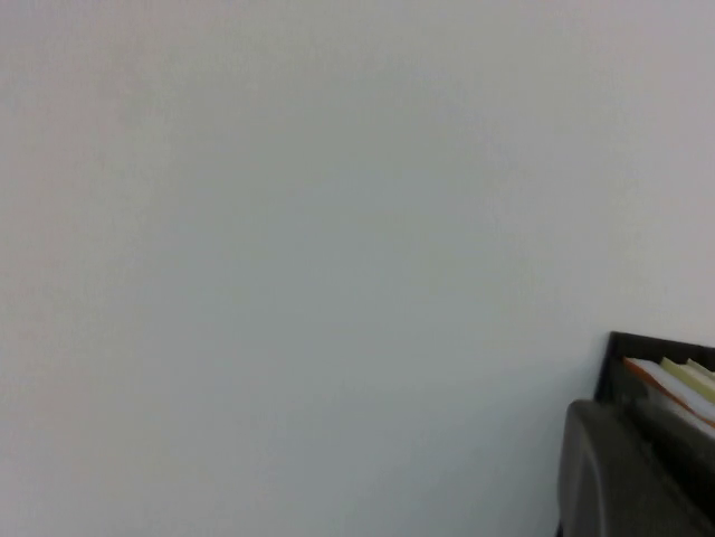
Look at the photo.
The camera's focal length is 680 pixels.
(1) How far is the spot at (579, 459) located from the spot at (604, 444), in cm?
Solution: 1.1 centimeters.
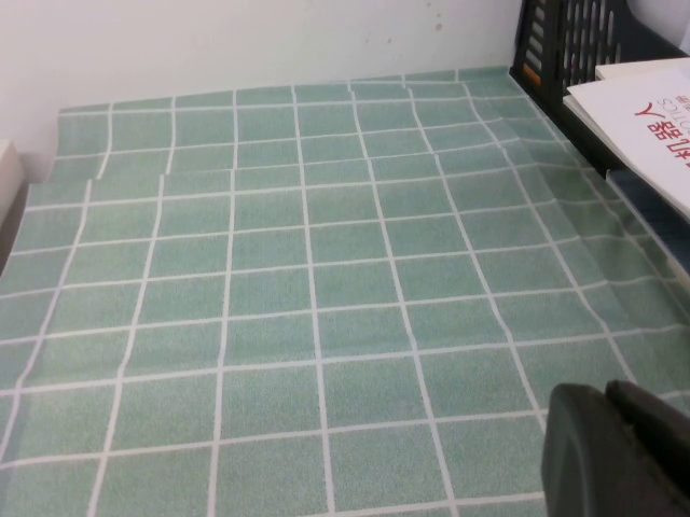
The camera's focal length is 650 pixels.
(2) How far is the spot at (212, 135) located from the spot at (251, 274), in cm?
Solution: 19.0 centimeters.
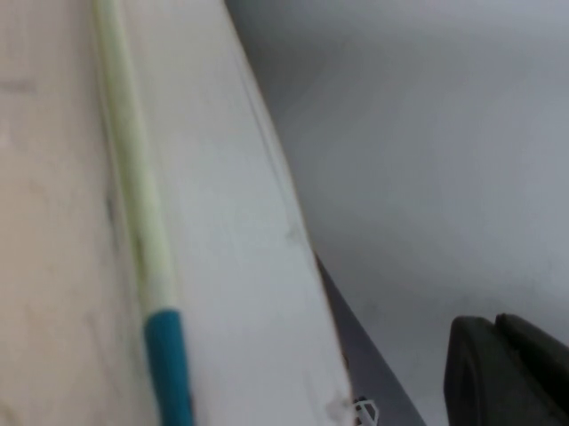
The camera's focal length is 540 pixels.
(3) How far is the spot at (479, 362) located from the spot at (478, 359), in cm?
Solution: 0.1 centimeters.
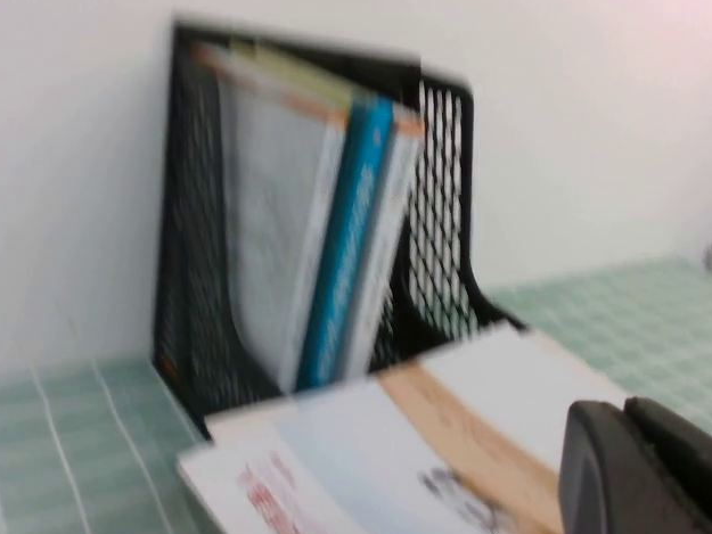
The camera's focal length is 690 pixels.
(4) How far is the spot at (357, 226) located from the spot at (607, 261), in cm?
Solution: 73.5 centimeters.
